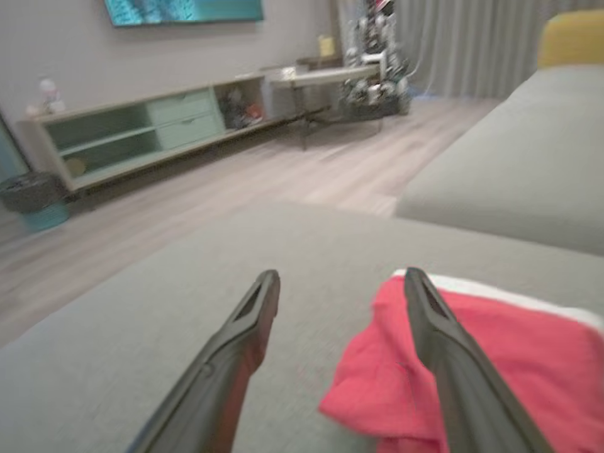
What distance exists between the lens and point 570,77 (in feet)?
4.87

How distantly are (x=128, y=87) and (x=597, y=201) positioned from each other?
101.07 inches

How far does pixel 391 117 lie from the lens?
9.647 ft

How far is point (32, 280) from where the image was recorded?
131.9 cm

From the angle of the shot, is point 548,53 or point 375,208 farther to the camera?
point 548,53

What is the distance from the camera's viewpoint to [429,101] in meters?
3.37

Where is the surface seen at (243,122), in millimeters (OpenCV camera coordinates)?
(-464, -832, 2636)

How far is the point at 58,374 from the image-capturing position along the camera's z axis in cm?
32.6

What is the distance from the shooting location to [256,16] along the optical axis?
8.999 ft

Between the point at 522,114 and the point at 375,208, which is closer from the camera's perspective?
the point at 522,114

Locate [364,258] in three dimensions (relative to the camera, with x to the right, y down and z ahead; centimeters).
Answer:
(7.6, 4.0, 37.1)

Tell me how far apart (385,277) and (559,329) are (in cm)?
17.4

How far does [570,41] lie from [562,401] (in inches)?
113.43

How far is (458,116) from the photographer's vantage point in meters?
2.63

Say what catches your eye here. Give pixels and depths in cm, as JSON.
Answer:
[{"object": "red garment", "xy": [551, 367], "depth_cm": 15.9}]

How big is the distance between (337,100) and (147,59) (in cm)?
191.8

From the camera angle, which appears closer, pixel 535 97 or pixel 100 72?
pixel 535 97

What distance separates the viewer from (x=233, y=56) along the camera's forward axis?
2.75 m
